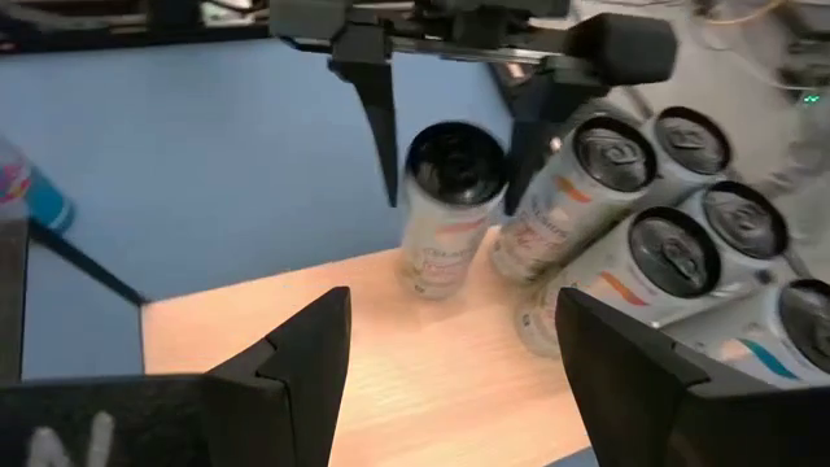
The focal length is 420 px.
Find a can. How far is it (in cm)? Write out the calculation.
Pixel: (446, 222)
Endpoints: (408, 208), (493, 213)
Size in the image = √((493 - 408)² + (213 - 208)²) = 85 px
True size ≈ 4.6 cm
Distance from the camera = focal length · true size / size in the image = 420 · 4.6 / 85 = 22.7 cm
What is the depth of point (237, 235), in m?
0.383
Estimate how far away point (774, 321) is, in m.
0.211
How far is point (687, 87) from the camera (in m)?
2.132
